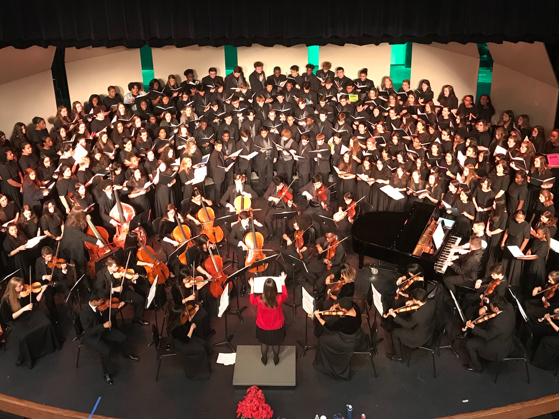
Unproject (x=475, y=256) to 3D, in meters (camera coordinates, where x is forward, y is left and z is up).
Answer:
(7.45, -2.73, -0.66)

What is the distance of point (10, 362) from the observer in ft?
24.3

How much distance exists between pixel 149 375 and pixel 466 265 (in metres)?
4.57

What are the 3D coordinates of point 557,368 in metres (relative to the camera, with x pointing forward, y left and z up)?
(6.99, -3.65, -2.08)

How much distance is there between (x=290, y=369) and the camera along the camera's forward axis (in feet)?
22.7

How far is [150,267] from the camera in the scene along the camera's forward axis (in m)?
7.97

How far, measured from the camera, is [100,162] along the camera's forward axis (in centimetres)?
1022

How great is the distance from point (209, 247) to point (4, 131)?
7469 millimetres

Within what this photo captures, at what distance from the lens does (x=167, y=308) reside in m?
8.23

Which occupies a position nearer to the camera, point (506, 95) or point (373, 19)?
point (373, 19)

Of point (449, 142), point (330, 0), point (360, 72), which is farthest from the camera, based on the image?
point (360, 72)

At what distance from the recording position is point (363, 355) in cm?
738

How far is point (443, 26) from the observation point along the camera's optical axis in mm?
8721

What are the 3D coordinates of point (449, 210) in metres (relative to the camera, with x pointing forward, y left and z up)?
(9.05, -2.89, -0.03)

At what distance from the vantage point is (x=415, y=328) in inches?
269

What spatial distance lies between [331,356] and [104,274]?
10.7 ft

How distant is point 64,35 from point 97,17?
0.64 meters

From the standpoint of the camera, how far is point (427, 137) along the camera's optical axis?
10991mm

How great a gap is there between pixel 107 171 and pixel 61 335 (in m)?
3.50

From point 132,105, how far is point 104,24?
412 centimetres

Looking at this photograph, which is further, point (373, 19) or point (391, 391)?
point (373, 19)

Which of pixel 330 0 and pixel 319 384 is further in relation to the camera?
pixel 330 0

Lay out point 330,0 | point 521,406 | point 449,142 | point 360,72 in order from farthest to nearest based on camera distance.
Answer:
point 360,72, point 449,142, point 330,0, point 521,406
